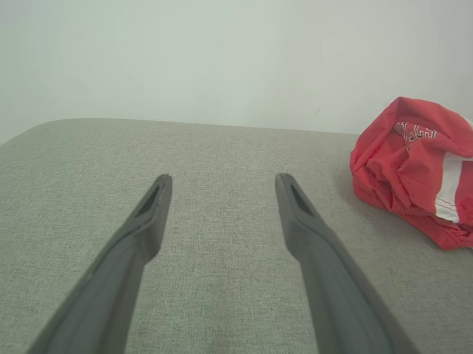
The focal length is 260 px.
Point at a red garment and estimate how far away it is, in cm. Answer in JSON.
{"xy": [426, 164], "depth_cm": 21.7}
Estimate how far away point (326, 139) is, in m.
0.468
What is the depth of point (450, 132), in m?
0.235
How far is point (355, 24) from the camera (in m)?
0.564
